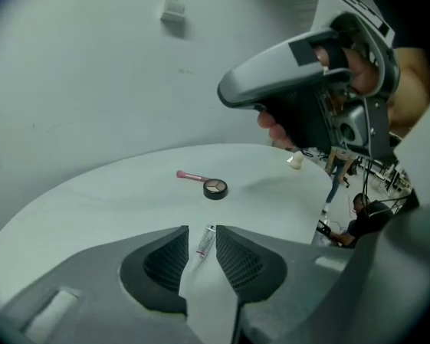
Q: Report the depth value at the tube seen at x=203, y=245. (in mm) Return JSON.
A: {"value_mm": 142}
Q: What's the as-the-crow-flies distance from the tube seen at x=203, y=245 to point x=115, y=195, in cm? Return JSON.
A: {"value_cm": 22}
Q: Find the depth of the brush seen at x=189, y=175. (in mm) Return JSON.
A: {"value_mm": 278}
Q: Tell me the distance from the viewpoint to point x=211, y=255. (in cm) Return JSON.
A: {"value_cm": 13}
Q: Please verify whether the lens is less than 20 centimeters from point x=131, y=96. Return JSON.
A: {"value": false}
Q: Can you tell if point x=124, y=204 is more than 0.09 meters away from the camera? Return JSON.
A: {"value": true}
